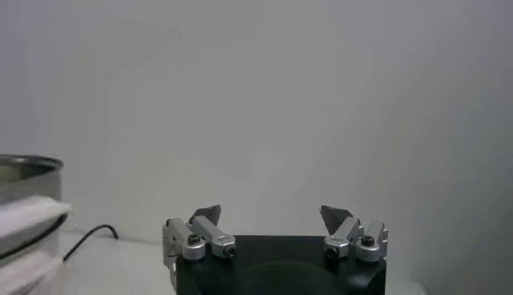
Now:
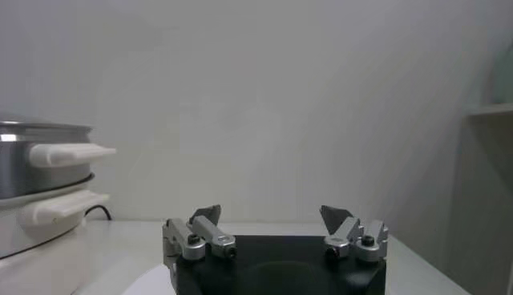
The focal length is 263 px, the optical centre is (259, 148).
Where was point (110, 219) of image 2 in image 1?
[116, 238]
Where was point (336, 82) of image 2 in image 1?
[375, 98]
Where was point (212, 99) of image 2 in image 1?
[221, 117]
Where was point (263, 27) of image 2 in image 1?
[283, 30]
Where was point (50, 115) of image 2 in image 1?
[62, 128]
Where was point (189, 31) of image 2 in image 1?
[198, 37]
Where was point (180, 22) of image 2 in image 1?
[188, 26]
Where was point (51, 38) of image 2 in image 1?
[61, 48]
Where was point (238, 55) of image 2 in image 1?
[252, 65]
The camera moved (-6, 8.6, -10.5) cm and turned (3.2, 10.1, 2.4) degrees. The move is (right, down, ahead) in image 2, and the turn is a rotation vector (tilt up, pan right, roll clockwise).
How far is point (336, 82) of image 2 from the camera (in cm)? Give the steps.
Same point in image 1: (375, 98)
Lens distortion: small
Without the rotation = (375, 98) rotated by (-3.2, -10.1, -2.4) degrees = (321, 112)
Shift in y = 112 − 82 = 30 px
Pixels from centre = 112 − 148 = -36 px
Depth = (focal length × move down − pixels from centre × move ahead) / shift = (263 × 8.6 − (-36) × (-10.5)) / 30 = (2261.8 − 378) / 30 = 1883.8 / 30 = 62.8 cm
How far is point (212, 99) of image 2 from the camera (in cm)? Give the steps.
Same point in image 1: (221, 117)
Lens distortion: small
Without the rotation = (221, 117) rotated by (-3.2, -10.1, -2.4) degrees = (171, 134)
Shift in x = 171 − 212 = -41 px
Pixels from centre = 171 − 259 = -88 px
Depth = (focal length × move right − pixels from centre × move ahead) / shift = (263 × (-6) − (-88) × (-10.5)) / (-41) = (-1578 − 924) / (-41) = -2502 / (-41) = 61.0 cm
